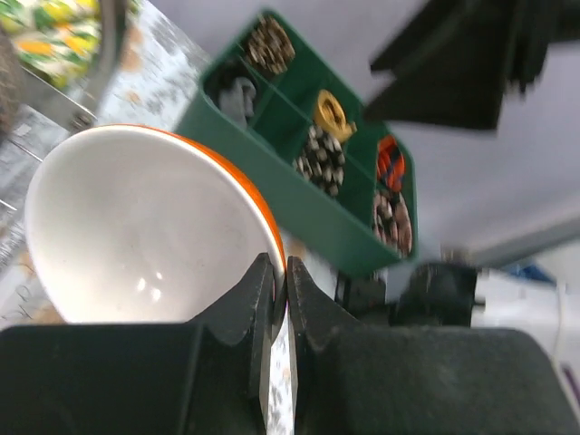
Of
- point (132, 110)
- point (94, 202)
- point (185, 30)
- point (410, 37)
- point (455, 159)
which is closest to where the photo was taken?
point (94, 202)

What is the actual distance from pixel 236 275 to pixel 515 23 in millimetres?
178

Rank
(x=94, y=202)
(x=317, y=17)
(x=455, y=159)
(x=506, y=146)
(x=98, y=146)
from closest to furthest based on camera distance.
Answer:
(x=98, y=146), (x=94, y=202), (x=317, y=17), (x=506, y=146), (x=455, y=159)

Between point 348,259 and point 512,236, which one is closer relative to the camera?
point 348,259

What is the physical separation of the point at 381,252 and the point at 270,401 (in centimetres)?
18.8

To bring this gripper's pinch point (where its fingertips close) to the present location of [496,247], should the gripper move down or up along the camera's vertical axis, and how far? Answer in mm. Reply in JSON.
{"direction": "down", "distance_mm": 32}

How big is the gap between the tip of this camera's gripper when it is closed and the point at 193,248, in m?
0.050

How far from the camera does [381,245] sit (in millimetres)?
377

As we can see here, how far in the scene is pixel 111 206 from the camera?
0.517 ft

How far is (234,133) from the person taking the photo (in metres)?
0.315

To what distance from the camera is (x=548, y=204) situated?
576mm

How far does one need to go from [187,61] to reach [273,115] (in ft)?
0.412

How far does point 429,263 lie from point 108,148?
0.336 meters

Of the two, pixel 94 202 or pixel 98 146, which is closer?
pixel 98 146

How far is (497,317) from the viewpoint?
303mm

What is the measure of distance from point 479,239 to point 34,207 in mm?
714

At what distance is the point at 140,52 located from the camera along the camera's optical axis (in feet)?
1.270

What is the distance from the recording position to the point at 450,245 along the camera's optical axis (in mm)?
697

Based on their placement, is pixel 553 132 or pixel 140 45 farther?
pixel 553 132

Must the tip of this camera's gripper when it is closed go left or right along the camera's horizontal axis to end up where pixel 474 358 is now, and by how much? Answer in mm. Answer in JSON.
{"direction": "right", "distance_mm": 19}

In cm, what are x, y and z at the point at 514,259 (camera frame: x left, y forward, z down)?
(-40.0, 60.9, 6.7)

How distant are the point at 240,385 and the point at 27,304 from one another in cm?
23.8

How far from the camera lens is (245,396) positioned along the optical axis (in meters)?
0.067

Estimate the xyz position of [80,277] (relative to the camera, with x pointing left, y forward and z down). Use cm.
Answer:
(9.1, 15.8, 2.6)

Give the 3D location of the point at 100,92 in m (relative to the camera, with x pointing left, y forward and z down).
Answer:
(0.174, 0.335, -0.122)

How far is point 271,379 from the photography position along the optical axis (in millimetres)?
330

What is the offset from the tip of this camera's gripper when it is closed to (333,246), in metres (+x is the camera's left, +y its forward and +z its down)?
(-0.060, 0.258, 0.012)
